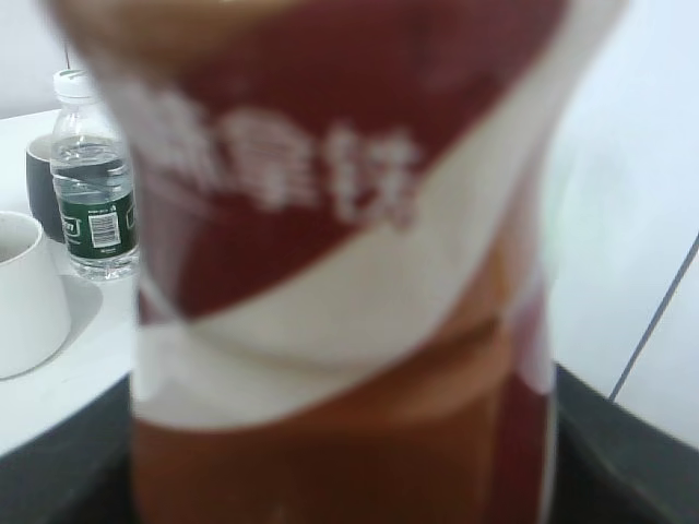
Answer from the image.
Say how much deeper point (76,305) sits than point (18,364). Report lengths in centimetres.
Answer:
5.9 cm
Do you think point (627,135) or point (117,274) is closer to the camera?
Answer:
Point (627,135)
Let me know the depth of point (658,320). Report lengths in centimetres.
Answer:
37.8 cm
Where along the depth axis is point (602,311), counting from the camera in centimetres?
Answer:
40.1 cm
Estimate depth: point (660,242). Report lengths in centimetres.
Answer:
36.2 cm
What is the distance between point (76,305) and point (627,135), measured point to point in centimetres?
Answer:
40.2 cm
